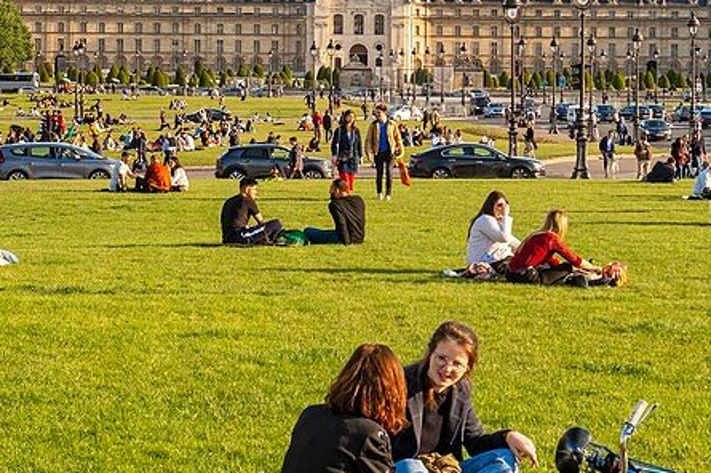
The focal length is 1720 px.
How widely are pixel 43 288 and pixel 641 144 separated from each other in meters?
33.0

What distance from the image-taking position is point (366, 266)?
19612mm

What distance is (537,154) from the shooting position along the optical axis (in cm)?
5756

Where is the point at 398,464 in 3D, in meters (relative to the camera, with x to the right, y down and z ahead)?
(0.20, 1.06, 8.15)

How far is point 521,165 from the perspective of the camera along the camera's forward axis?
4421cm

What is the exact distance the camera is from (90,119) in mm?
72171

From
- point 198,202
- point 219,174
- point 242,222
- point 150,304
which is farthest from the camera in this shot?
point 219,174

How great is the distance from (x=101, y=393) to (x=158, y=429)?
1.14 metres

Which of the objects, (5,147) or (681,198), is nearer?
(681,198)

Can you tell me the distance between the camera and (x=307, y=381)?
39.1ft

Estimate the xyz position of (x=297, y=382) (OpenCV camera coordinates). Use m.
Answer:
(-0.40, 0.99, 11.85)

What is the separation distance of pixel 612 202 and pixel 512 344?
19.0m

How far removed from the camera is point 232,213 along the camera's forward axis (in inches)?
870

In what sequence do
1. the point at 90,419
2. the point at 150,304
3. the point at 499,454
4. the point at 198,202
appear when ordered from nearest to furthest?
1. the point at 499,454
2. the point at 90,419
3. the point at 150,304
4. the point at 198,202

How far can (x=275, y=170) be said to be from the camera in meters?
43.4

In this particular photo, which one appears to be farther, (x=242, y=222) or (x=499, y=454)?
(x=242, y=222)

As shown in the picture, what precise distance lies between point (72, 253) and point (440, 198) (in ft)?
41.6

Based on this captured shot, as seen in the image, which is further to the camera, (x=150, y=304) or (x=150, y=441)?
(x=150, y=304)

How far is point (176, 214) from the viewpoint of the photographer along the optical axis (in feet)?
93.7

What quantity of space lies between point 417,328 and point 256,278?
12.7 feet

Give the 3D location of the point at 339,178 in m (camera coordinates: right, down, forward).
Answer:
(-0.22, -0.79, 23.31)

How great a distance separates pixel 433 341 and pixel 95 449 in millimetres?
2178

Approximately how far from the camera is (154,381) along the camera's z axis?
467 inches
